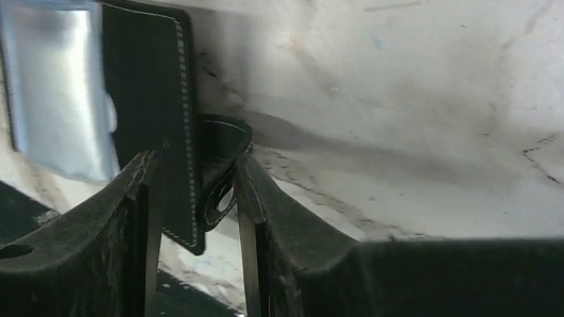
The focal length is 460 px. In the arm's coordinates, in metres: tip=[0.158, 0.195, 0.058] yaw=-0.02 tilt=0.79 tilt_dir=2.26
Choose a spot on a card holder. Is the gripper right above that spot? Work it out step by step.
Card holder: pixel (101, 85)
Spot straight below the gripper: (253, 129)
Error right in the image ≈ -0.075 m
Error up in the image ≈ 0.008 m
Image right, in the arm's axes = (cos(yaw), sin(yaw)) = (cos(-0.02), sin(-0.02)) = (1.000, -0.020)
Image up, in the arm's axes = (-sin(yaw), cos(yaw)) = (0.020, 1.000)
Move = error right * image right + error up * image up = -0.075 * (1.000, -0.020) + 0.008 * (0.020, 1.000) = (-0.075, 0.009) m
Goal = tip + move = (0.158, 0.195) + (-0.075, 0.009) = (0.083, 0.204) m
Distance to move = sqrt((-0.075)^2 + 0.009^2) = 0.076 m
Lined up (within 0.02 m)? 0.076 >= 0.02, so no
